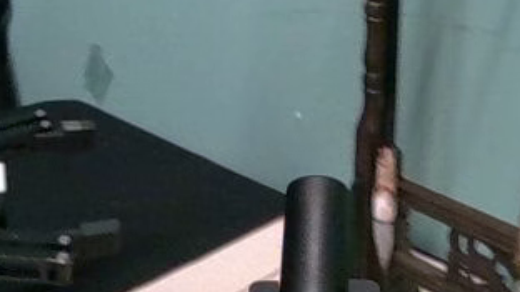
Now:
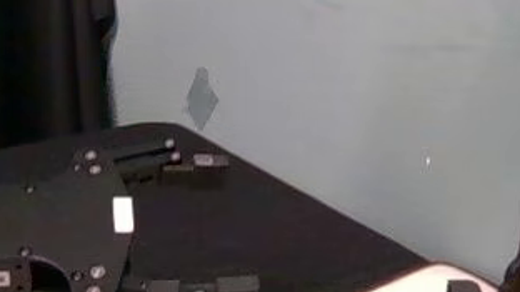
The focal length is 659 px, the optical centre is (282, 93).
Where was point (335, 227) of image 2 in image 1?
[223, 183]
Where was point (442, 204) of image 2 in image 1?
[313, 153]
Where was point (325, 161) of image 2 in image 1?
[213, 123]
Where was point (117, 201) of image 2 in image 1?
out of view
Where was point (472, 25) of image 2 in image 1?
out of view
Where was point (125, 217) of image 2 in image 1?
out of view
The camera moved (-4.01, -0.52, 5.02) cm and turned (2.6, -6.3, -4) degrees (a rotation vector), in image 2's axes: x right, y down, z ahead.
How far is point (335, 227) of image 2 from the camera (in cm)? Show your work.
In image 1: (223, 183)
Lens distortion: small
With the camera's turn undone = (223, 183) rotated by (-2.6, 6.3, 4) degrees = (288, 211)
Shift in x = 288 − 335 = -47 px
Pixels from centre = 288 − 282 = 6 px
Depth = (focal length × move right − pixels from centre × move ahead) / shift = (659 × (-4.01) − 6 × 5.02) / (-47) = (-2642.59 − 30.12) / (-47) = -2672.71 / (-47) = 56.9 cm
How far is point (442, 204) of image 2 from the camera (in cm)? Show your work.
In image 1: (313, 153)
Lens distortion: small
With the camera's turn undone = (313, 153) rotated by (-2.6, 6.3, 4) degrees = (381, 189)
Shift in x = 381 − 442 = -61 px
Pixels from centre = 381 − 282 = 99 px
Depth = (focal length × move right − pixels from centre × move ahead) / shift = (659 × (-4.01) − 99 × 5.02) / (-61) = (-2642.59 − 496.98) / (-61) = -3139.57 / (-61) = 51.5 cm
